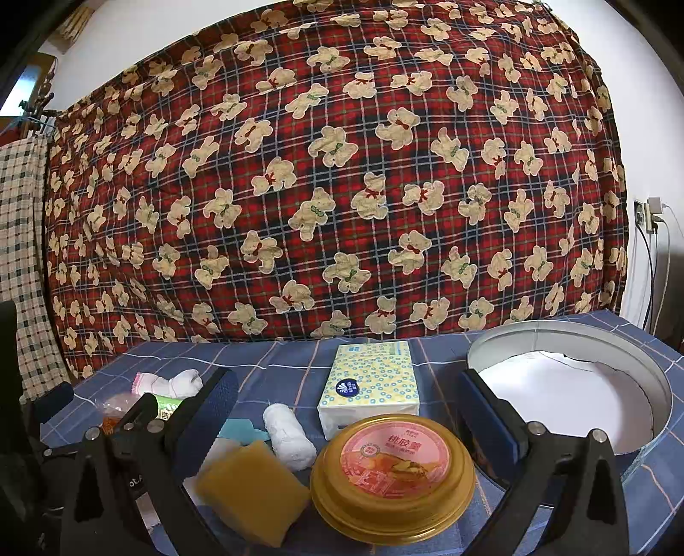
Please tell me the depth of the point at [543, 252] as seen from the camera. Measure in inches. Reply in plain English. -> 16.1 inches or so.
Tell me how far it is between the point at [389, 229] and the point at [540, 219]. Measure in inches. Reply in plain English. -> It's about 12.3 inches.
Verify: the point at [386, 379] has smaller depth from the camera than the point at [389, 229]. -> Yes
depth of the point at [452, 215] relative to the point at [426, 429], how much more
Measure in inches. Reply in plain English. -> Approximately 8.9 inches.
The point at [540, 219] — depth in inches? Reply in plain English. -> About 15.4 inches.
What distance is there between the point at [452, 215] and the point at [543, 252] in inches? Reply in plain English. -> They're about 8.7 inches apart.
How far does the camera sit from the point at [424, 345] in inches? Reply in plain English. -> It's roughly 16.5 inches from the lens.
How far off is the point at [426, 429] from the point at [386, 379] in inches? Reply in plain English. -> About 3.0 inches, straight-line.
